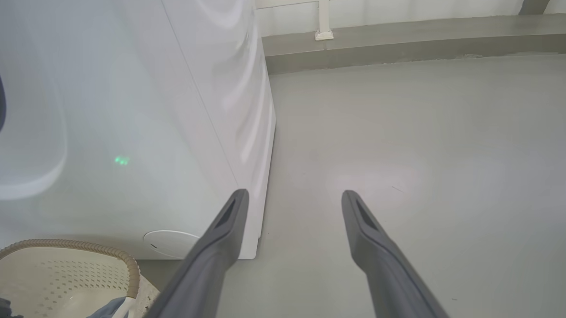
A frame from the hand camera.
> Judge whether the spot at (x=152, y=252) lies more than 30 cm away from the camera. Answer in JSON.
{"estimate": true}
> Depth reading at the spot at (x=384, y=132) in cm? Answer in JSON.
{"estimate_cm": 64.6}
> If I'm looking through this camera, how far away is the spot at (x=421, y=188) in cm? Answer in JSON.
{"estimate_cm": 49.1}
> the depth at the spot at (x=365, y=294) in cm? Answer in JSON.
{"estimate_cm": 35.7}
